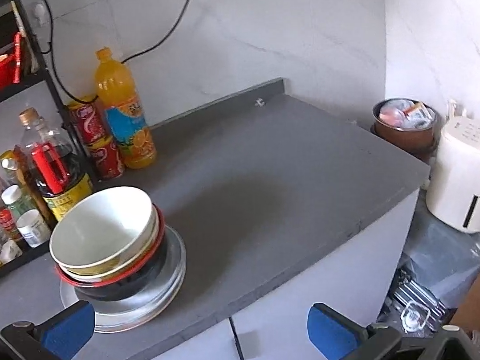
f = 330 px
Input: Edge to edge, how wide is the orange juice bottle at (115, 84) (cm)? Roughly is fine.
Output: The orange juice bottle at (115, 84): about 8 cm.
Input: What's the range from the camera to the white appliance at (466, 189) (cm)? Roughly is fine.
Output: The white appliance at (466, 189) sits about 64 cm away.
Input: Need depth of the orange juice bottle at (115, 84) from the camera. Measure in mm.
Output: It's roughly 631 mm from the lens.
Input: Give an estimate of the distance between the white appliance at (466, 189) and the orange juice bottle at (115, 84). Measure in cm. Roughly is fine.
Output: About 88 cm.
